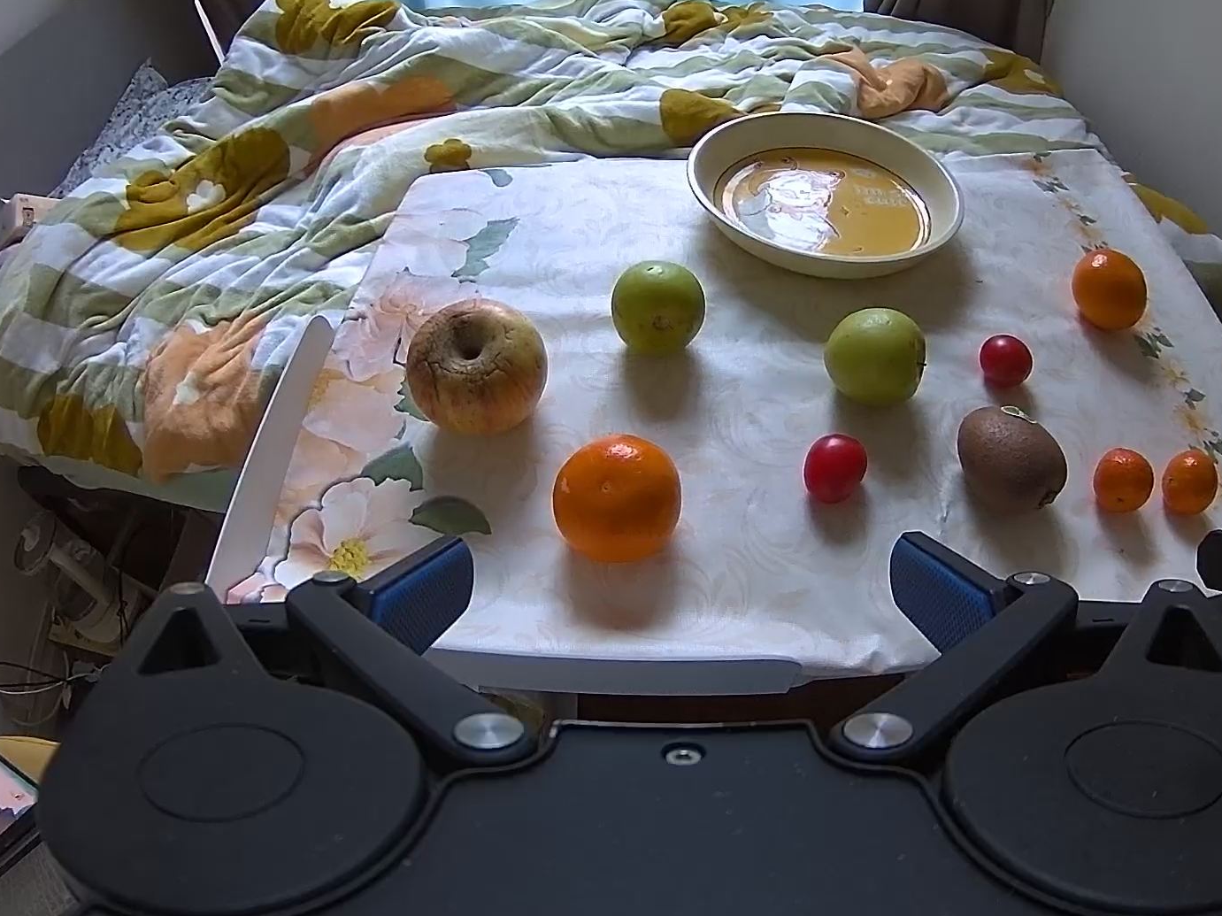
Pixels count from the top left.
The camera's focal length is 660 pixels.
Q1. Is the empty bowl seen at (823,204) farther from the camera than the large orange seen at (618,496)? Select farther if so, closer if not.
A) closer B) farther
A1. B

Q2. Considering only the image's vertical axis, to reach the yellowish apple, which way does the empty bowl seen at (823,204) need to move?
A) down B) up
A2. A

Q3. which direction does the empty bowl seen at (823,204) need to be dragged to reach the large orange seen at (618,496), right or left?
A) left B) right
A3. A

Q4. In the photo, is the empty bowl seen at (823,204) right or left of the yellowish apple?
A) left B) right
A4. B

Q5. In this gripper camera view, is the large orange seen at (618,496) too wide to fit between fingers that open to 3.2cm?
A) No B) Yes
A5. B

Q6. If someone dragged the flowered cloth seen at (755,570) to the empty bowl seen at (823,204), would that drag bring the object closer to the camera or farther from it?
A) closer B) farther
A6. B

